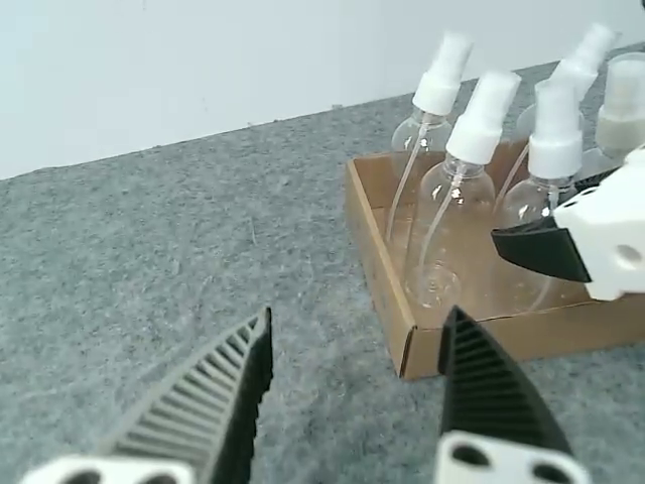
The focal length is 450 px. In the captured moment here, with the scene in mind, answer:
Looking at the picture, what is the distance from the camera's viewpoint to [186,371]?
0.101m

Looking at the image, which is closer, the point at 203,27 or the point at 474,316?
the point at 474,316

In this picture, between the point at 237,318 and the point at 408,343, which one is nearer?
the point at 408,343

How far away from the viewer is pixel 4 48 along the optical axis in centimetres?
44.1

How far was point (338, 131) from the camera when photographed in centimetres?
56.0

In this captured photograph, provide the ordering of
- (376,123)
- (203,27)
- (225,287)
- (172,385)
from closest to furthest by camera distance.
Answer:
1. (172,385)
2. (225,287)
3. (203,27)
4. (376,123)

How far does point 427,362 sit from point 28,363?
10.94 inches

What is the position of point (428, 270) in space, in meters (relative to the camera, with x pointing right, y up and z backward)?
(0.077, -0.018, -0.325)

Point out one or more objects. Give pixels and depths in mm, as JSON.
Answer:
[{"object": "box", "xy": [379, 273], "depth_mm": 311}]

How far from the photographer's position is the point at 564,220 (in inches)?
7.41

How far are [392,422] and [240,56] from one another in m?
0.430

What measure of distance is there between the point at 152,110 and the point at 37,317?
27.5cm

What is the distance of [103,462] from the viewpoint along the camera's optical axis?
0.074m

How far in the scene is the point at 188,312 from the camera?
35.2cm

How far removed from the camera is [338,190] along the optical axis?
465 millimetres

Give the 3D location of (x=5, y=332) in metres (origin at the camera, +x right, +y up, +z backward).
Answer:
(-0.242, -0.066, -0.348)

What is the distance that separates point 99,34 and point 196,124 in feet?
0.447

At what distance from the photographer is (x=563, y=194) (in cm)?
24.6
